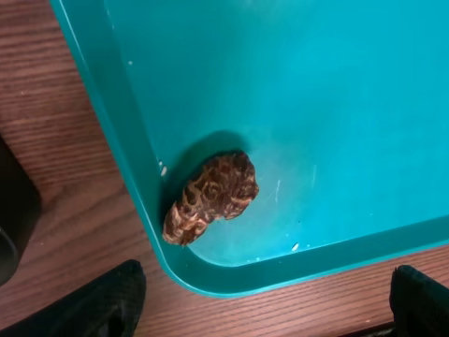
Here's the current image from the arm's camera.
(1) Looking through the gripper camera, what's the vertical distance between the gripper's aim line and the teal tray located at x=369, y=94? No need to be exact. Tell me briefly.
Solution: A correction of 3 centimetres up.
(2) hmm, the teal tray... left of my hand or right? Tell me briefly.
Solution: From what I can see, right.
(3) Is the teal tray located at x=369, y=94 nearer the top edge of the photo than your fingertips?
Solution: Yes.
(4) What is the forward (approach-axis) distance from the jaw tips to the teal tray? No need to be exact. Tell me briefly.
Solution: Roughly 11 centimetres ahead of the tips.
